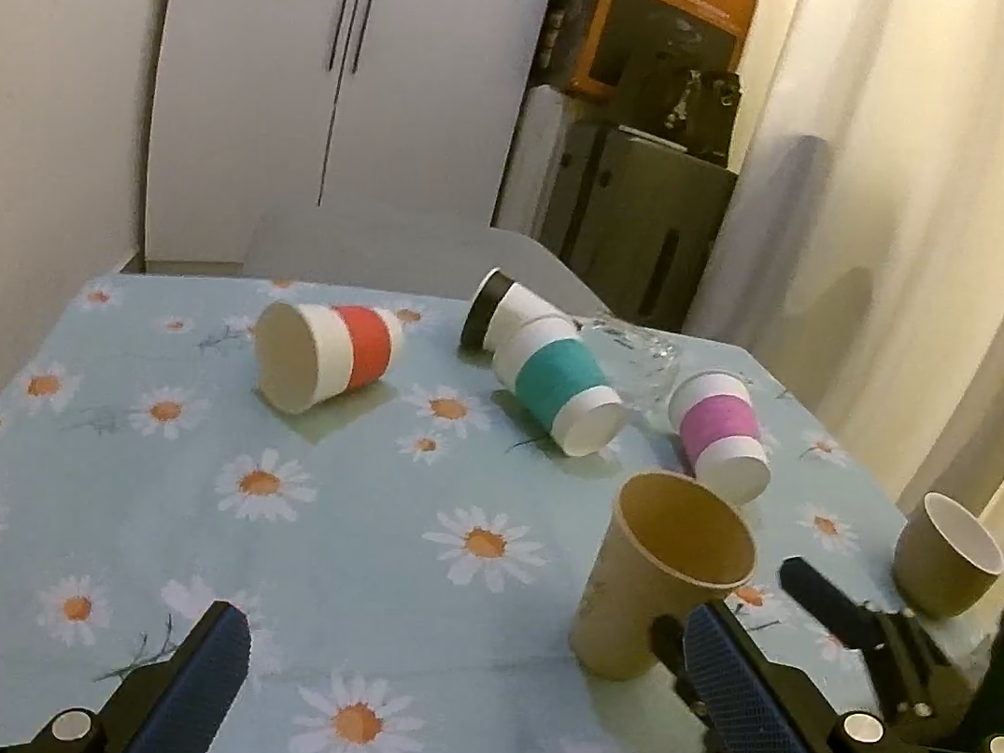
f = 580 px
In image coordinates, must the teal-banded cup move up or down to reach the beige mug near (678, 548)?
down
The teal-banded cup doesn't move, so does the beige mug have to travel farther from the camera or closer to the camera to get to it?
farther
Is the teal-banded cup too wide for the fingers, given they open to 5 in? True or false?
false
